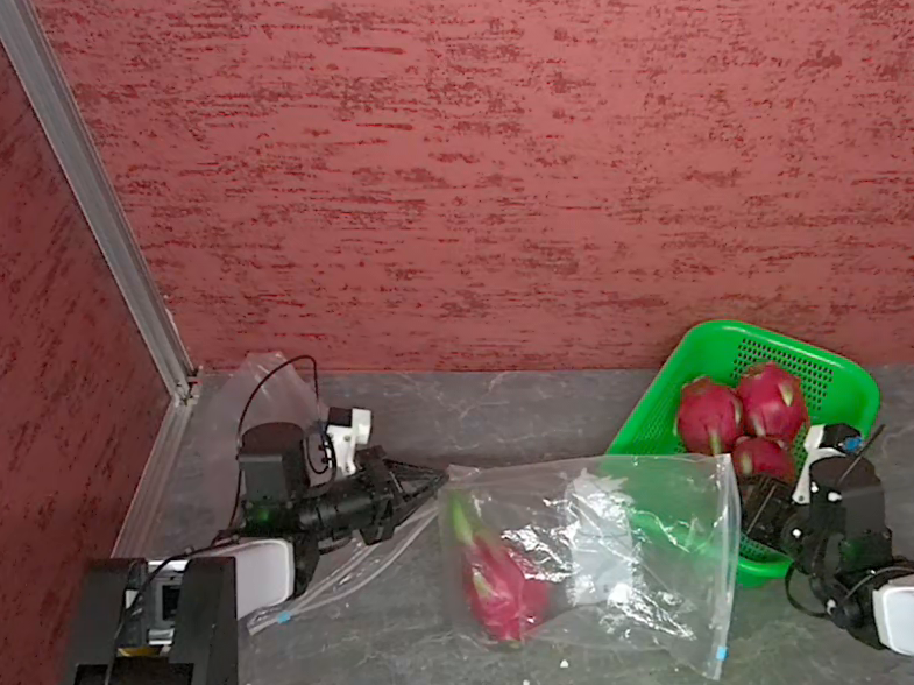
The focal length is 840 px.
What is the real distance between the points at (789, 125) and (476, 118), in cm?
35.5
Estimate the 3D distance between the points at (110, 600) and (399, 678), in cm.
44.8
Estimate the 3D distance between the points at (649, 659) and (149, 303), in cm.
80.6
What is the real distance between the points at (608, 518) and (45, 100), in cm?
76.1
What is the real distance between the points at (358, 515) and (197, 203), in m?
0.486
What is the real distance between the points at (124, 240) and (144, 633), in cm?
68.4
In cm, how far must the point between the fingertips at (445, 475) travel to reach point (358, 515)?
11.7
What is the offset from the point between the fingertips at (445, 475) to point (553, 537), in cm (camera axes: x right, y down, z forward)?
12.0, 6.2, -6.5
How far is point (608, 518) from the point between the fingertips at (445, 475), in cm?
19.8
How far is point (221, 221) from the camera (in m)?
1.066
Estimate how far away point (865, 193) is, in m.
1.026
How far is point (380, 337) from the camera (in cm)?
121.6
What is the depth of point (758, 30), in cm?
87.6
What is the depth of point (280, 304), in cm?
117.1
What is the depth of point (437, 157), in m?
0.990
